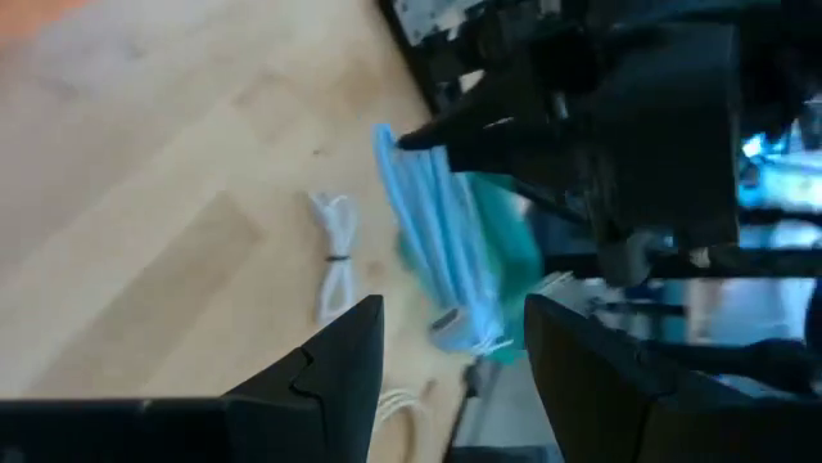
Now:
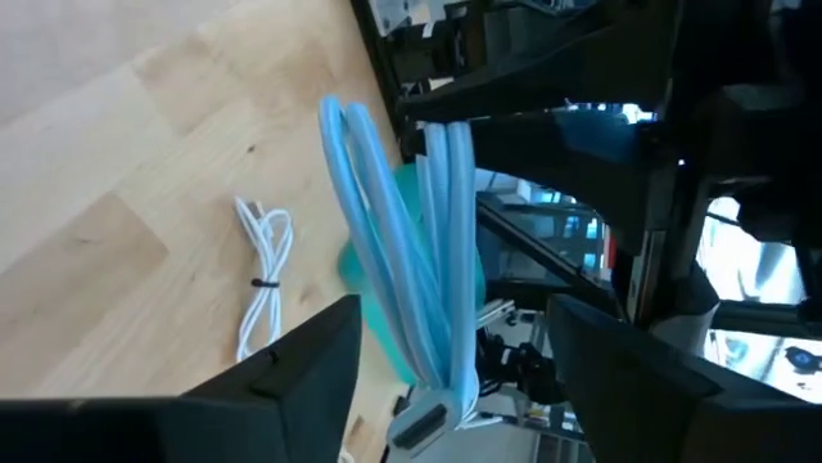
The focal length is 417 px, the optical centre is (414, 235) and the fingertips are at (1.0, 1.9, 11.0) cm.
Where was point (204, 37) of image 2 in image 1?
[276, 72]
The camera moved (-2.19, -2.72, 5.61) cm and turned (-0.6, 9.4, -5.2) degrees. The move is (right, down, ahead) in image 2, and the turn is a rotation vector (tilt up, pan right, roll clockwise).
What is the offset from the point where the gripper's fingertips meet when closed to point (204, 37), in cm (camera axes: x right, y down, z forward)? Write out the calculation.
Same point in image 1: (276, 72)
Lens distortion: small
With the camera's turn undone = (276, 72) rotated by (0.6, -9.4, 5.2) degrees = (212, 39)
Shift in x = 212 - 204 = 8 px, too small to triangulate
Depth ≈ 26.2 cm
Right of the camera ≈ -13.3 cm
Down from the camera ≈ -12.6 cm
From the fingertips = (right, down, depth) - fingertips = (-13.3, -12.6, 26.2) - (1.0, 1.9, 11.0) = (-14.3, -14.5, 15.2) cm
Would closing now pinch that exact spot? no
